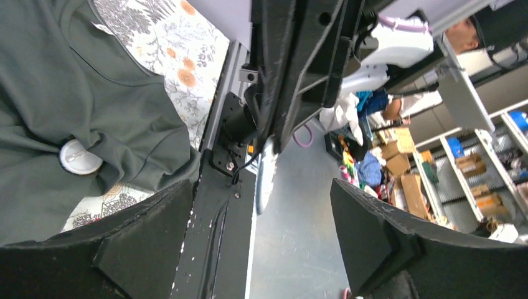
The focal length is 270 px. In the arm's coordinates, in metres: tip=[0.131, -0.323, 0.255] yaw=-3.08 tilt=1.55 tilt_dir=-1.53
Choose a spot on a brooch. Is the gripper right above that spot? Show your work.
Brooch: at (78, 156)
Where the gripper would land: (261, 186)
Error right in the picture: about -0.073 m
Error up in the picture: about 0.104 m
Picture right, in the arm's axes = (cos(yaw), sin(yaw)) = (cos(-3.08), sin(-3.08)) = (-0.998, -0.062)
Picture up, in the arm's axes = (-sin(yaw), cos(yaw)) = (0.062, -0.998)
Move = error right * picture right + error up * picture up = -0.073 * (-0.998, -0.062) + 0.104 * (0.062, -0.998) = (0.079, -0.099) m
New position = tip + move = (0.131, -0.323) + (0.079, -0.099) = (0.210, -0.422) m
Distance to move = sqrt(0.079^2 + (-0.099)^2) = 0.127 m
Lined up (within 0.02 m)? 0.127 >= 0.02, so no
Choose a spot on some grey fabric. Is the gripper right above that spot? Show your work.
Grey fabric: at (62, 81)
Where the gripper would land: (261, 186)
Error right in the picture: about -0.124 m
Error up in the picture: about 0.184 m
Picture right, in the arm's axes = (cos(yaw), sin(yaw)) = (cos(-3.08), sin(-3.08)) = (-0.998, -0.062)
Picture up, in the arm's axes = (-sin(yaw), cos(yaw)) = (0.062, -0.998)
Move = error right * picture right + error up * picture up = -0.124 * (-0.998, -0.062) + 0.184 * (0.062, -0.998) = (0.135, -0.176) m
New position = tip + move = (0.131, -0.323) + (0.135, -0.176) = (0.266, -0.499) m
Distance to move = sqrt(0.135^2 + (-0.176)^2) = 0.222 m
Lined up (within 0.02 m)? 0.222 >= 0.02, so no
